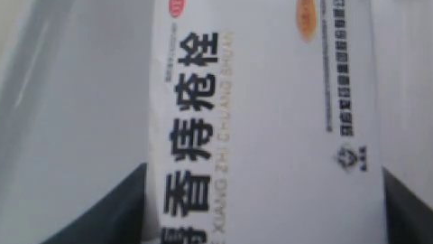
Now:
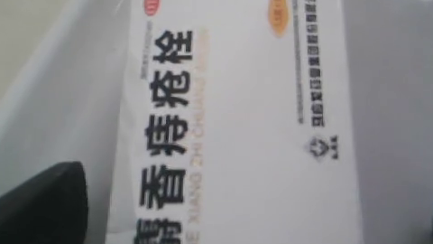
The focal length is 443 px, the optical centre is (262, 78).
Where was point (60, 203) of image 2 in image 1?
on the gripper
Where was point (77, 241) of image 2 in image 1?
on the gripper
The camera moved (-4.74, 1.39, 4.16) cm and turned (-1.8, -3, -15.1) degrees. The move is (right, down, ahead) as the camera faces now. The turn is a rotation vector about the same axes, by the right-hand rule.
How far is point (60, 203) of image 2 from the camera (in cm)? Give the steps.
Same point in image 1: it moves with the camera, so can't triangulate
Estimated depth ≈ 10.4 cm
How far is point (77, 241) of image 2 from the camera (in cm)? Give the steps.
Same point in image 1: it moves with the camera, so can't triangulate
Estimated depth ≈ 11.3 cm
